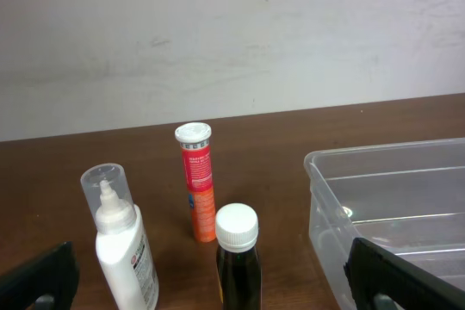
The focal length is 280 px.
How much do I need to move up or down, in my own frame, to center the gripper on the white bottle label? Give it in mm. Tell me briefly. A correction of 97mm down.
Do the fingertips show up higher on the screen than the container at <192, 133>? No.
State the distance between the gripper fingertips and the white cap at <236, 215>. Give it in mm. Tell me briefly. The fingertips are 100mm from the white cap at <236, 215>.
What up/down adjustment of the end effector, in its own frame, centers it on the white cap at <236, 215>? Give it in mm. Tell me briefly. It's 50mm down in the gripper's frame.
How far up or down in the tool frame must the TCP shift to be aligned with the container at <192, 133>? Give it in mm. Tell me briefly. Shift 24mm down.
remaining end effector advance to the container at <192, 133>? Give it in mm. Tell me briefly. About 171mm.
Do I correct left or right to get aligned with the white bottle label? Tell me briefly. The answer is left.
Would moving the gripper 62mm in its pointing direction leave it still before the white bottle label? yes
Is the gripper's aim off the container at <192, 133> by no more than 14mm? no
